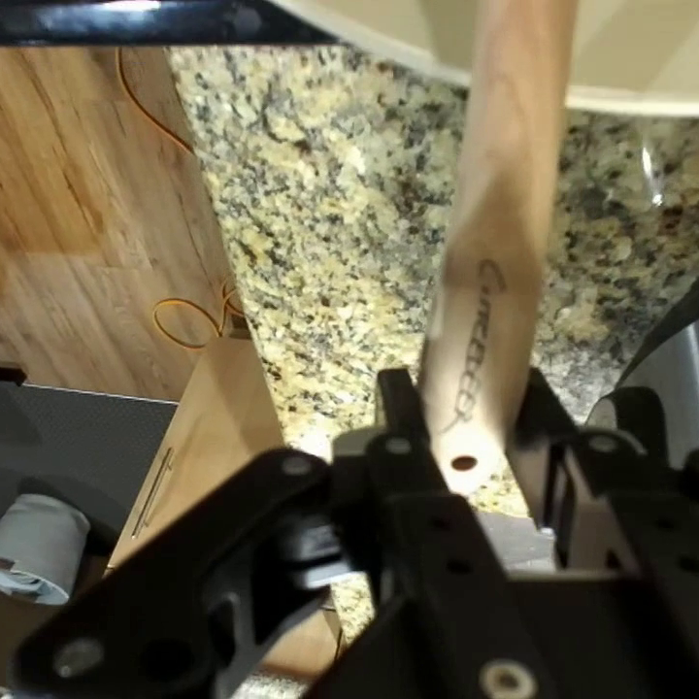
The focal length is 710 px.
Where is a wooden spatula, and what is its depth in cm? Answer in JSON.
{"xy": [481, 326], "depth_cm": 13.8}
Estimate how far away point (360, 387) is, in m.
0.450
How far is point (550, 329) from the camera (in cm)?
37.1
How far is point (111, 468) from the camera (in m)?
2.751
